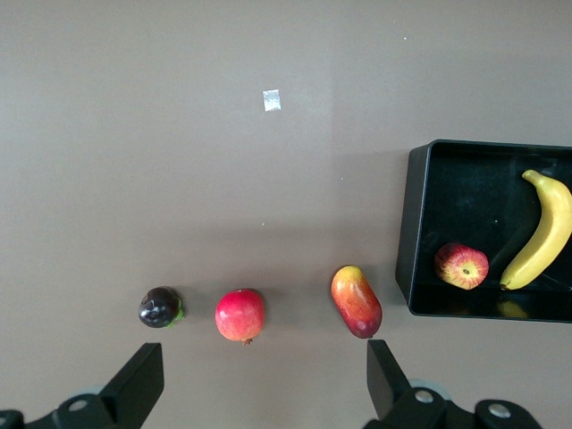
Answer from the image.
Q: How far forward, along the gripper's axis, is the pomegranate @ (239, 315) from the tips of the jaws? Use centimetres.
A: approx. 34.8 centimetres
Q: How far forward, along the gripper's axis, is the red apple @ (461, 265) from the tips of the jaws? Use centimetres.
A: approx. 33.9 centimetres
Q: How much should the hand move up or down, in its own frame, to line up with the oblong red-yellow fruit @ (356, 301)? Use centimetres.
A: down 9.5 centimetres
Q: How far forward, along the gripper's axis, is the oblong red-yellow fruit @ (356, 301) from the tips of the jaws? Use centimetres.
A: approx. 35.4 centimetres
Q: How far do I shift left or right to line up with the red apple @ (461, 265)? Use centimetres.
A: right 26.3 centimetres
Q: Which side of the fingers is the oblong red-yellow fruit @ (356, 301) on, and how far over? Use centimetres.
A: right 11.2 centimetres
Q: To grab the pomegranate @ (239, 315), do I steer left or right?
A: left
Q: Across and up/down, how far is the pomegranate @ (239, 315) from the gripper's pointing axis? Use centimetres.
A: left 6.5 centimetres, down 11.4 centimetres
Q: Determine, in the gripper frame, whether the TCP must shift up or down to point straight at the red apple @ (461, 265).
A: down
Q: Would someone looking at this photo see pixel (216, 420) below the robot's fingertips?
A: yes
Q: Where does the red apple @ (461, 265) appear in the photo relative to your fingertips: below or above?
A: above
